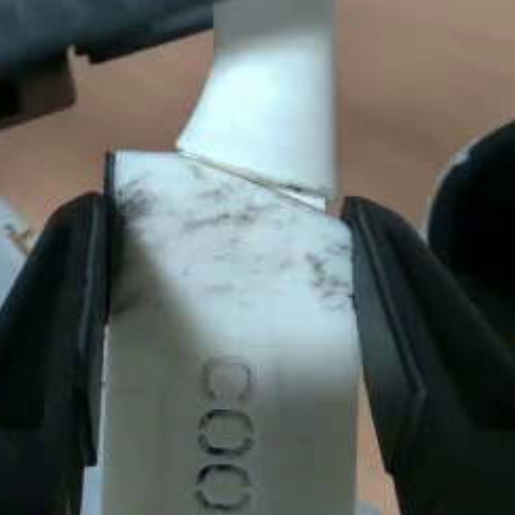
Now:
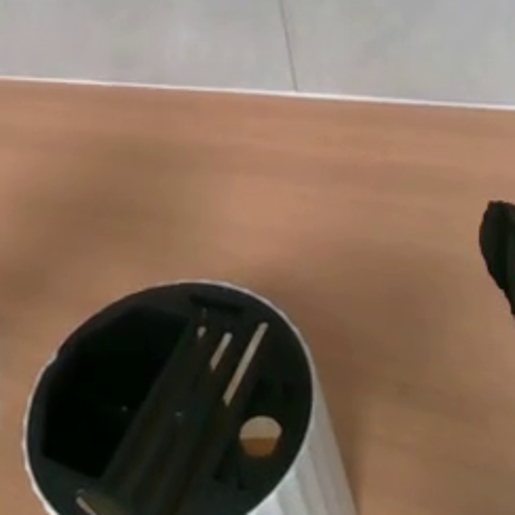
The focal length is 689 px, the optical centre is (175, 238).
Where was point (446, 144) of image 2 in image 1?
out of view
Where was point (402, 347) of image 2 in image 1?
out of view
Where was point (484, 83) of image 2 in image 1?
out of view
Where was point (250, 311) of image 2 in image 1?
out of view
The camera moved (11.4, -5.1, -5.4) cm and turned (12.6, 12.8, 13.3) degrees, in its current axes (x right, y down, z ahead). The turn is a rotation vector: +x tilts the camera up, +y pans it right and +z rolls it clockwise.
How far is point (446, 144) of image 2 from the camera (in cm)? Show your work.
Match in image 1: out of view, so can't triangulate
Depth ≈ 70.0 cm
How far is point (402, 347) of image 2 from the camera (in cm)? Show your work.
Match in image 1: out of view, so can't triangulate
Depth ≈ 55.9 cm
